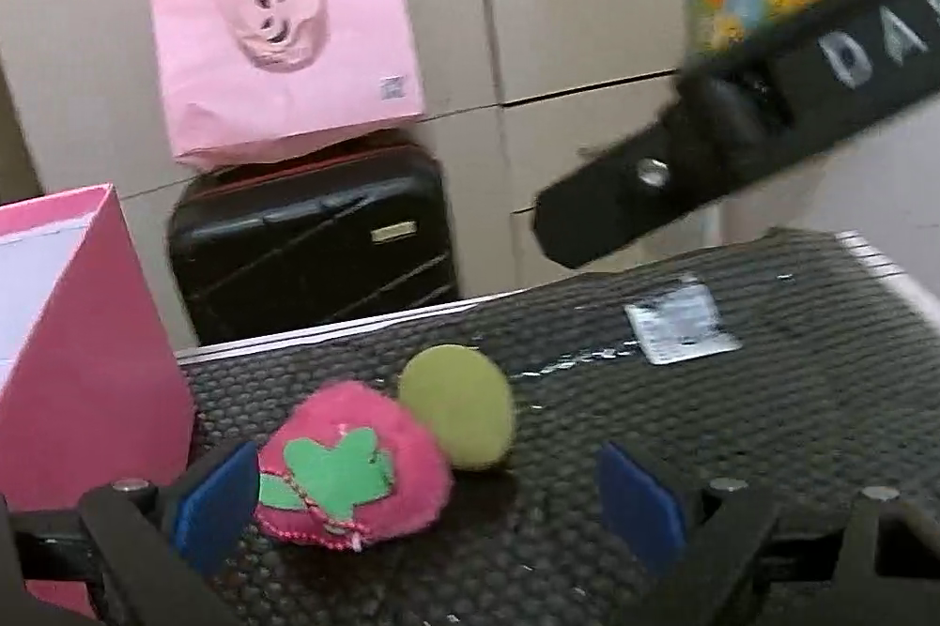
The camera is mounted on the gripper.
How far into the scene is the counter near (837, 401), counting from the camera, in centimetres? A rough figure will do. That's 24 centimetres.
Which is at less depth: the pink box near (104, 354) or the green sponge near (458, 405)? the pink box
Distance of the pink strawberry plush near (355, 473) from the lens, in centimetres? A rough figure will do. 21 centimetres or so.
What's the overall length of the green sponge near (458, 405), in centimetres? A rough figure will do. My estimate is 5 centimetres.
